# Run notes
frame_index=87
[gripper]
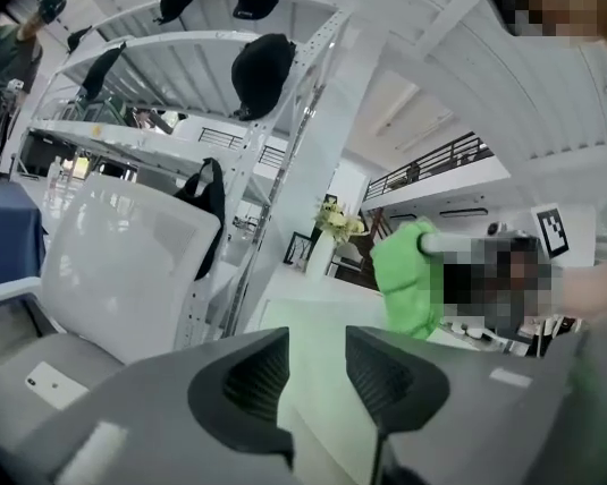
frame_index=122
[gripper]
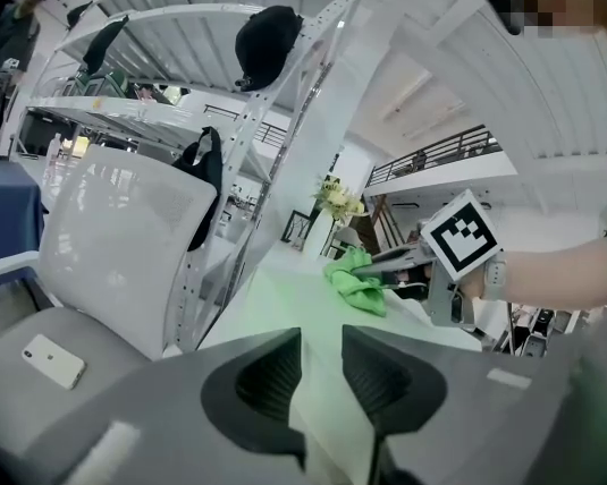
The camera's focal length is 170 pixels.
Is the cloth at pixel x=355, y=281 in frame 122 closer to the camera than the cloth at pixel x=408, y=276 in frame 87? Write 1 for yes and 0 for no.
0
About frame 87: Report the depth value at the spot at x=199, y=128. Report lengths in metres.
About 5.06 metres
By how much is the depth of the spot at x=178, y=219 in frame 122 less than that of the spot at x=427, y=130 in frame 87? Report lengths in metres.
3.03 metres
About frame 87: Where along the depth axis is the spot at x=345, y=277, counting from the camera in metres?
About 2.91 metres
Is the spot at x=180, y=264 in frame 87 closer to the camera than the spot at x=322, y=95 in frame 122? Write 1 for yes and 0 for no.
1
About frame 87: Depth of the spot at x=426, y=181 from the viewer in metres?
About 3.17 metres
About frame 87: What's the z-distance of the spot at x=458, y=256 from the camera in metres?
About 0.13 metres
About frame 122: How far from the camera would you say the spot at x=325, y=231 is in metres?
About 0.64 metres
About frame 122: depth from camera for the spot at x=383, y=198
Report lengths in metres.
About 5.02 metres
